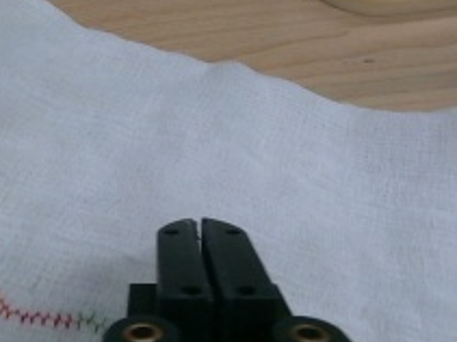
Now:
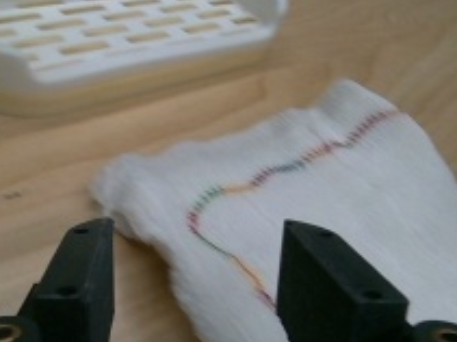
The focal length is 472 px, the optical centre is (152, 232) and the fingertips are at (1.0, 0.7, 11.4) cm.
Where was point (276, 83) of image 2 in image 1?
out of view
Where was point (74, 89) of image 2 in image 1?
out of view
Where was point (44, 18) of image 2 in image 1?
out of view
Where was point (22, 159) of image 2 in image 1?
[368, 40]
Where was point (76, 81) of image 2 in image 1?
out of view
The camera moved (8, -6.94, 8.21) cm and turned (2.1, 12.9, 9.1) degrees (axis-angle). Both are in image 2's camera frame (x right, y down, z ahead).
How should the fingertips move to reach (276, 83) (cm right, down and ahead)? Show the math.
Same point in image 1: out of view, so can't triangulate
Estimated depth ≈ 22.7 cm
Right of the camera = (x - centre x) · depth / focal length = (276 - 152) · 22.7 / 472 = 6.0 cm
Down from the camera = (y - centre y) · depth / focal length = (83 - 232) · 22.7 / 472 = -7.2 cm
From the fingertips = (right, down, depth) - fingertips = (6.0, -7.2, 22.7) - (1.0, 0.7, 11.4) = (5.0, -7.9, 11.3) cm
Between the fingers? no
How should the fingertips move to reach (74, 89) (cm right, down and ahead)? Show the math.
Same point in image 1: out of view, so can't triangulate
Estimated depth ≈ 17.3 cm
Right of the camera = (x - centre x) · depth / focal length = (74 - 152) · 17.3 / 472 = -2.9 cm
Down from the camera = (y - centre y) · depth / focal length = (89 - 232) · 17.3 / 472 = -5.2 cm
From the fingertips = (right, down, depth) - fingertips = (-2.9, -5.2, 17.3) - (1.0, 0.7, 11.4) = (-3.9, -5.9, 5.9) cm
Between the fingers? no
